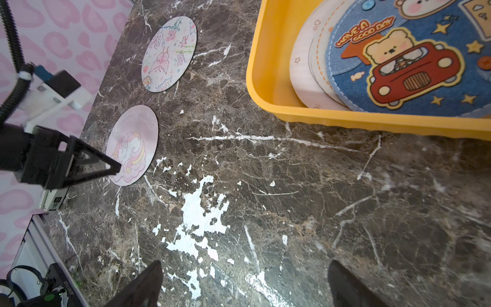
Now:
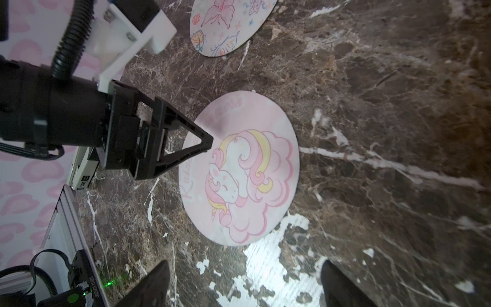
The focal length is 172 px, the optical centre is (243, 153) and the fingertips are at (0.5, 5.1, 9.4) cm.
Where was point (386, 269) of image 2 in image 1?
[246, 188]
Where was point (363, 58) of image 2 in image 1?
[231, 86]
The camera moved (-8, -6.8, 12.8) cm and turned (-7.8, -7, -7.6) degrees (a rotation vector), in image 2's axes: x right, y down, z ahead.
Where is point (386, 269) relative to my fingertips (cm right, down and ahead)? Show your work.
In image 1: (246, 188)
Lens distortion: small
Corrected for the turn = (246, 188) rotated by (7.8, 7, 7.6) degrees = (264, 166)
Disparity in x = 264 - 386 = -122 px
Pixels from centre = 264 - 243 = 21 px
Depth = (focal length * move right - pixels from centre * move ahead) / disparity = (172 * (-8) - 21 * 12.8) / (-122) = (-1376 - 268.8) / (-122) = -1644.8 / (-122) = 13.5 cm
Right of the camera ~ 11.3 cm
Down from the camera ~ 8.5 cm
Offset = (right, down, depth) - fingertips = (11.3, 8.5, 13.5) - (0.5, 5.1, 9.4) = (10.8, 3.4, 4.1) cm
Between the fingers? no
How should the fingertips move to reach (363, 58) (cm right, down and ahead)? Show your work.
In image 1: (231, 86)
Lens distortion: small
Corrected for the turn = (231, 86) rotated by (7.8, 7, 7.6) degrees = (263, 58)
Disparity in x = 263 - 363 = -100 px
Pixels from centre = 263 - 243 = 20 px
Depth = (focal length * move right - pixels from centre * move ahead) / disparity = (172 * (-8) - 20 * 12.8) / (-100) = (-1376 - 256) / (-100) = -1632 / (-100) = 16.3 cm
Right of the camera ~ 11.4 cm
Down from the camera ~ -8.4 cm
Offset = (right, down, depth) - fingertips = (11.4, -8.4, 16.3) - (0.5, 5.1, 9.4) = (10.9, -13.5, 6.9) cm
Between the fingers? no
